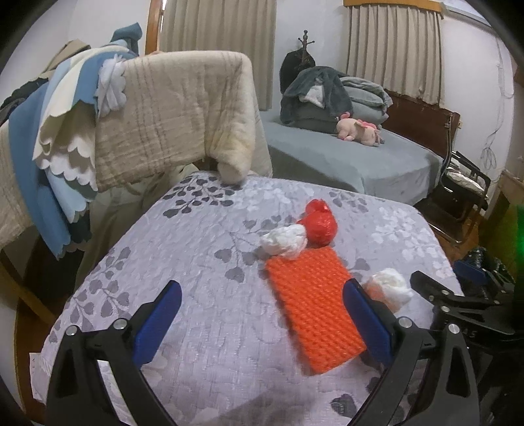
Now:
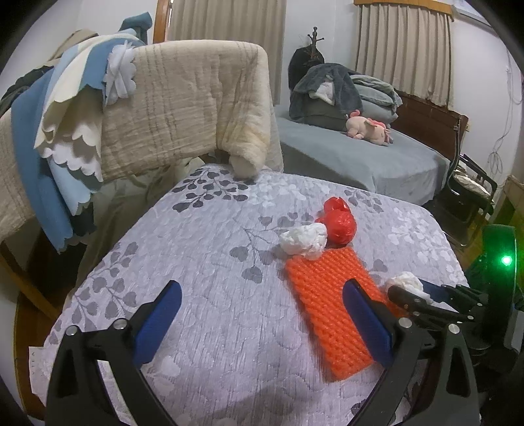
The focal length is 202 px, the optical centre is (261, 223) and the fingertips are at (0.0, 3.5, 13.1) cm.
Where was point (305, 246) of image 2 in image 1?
[284, 247]
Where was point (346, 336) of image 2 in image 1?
[324, 331]
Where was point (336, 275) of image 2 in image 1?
[315, 273]
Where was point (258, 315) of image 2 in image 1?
[239, 312]
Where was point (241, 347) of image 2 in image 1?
[223, 341]
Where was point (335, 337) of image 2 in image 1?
[312, 332]
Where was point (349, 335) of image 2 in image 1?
[326, 330]
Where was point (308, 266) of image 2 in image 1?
[286, 266]
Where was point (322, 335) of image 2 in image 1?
[300, 330]
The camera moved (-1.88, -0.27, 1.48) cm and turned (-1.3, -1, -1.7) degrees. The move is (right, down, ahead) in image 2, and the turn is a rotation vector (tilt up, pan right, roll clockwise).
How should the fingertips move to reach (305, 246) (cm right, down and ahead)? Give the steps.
In image 1: (284, 247)
Lens distortion: too large to triangulate
Estimated depth ≈ 21.2 cm
Right of the camera = (x - centre x) × depth / focal length = (305 - 261) × 21.2 / 202 = 4.6 cm
Down from the camera = (y - centre y) × depth / focal length = (246 - 223) × 21.2 / 202 = 2.4 cm
Offset = (right, down, depth) - fingertips = (4.6, 2.4, 21.2) - (0.0, 3.5, 13.1) = (4.6, -1.1, 8.1) cm
Between the fingers? no
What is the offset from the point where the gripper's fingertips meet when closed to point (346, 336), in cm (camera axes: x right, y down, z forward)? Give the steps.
In image 1: (324, 331)
Lens distortion: too large to triangulate
Estimated depth ≈ 14.9 cm
Right of the camera ≈ 7.7 cm
Down from the camera ≈ 10.1 cm
Offset = (right, down, depth) - fingertips = (7.7, 10.1, 14.9) - (0.0, 3.5, 13.1) = (7.7, 6.6, 1.8) cm
Between the fingers? no
